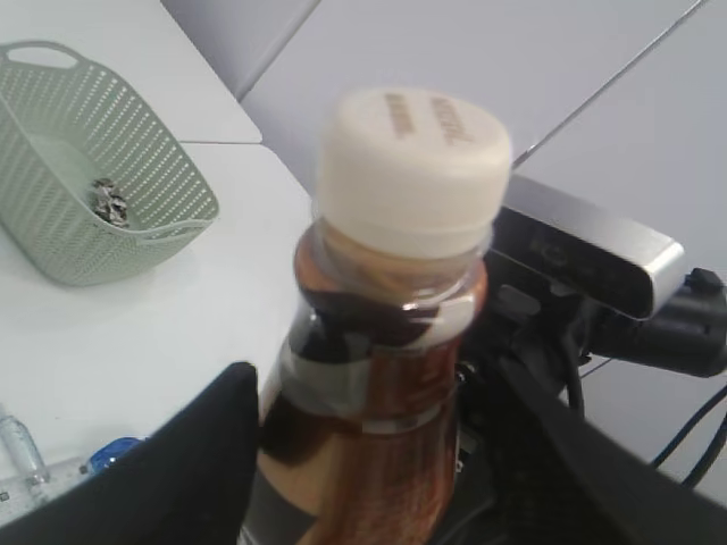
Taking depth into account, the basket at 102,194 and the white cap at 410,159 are 0.521 m apart.
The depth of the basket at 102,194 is 0.539 m.
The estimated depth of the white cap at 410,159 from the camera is 0.089 m.
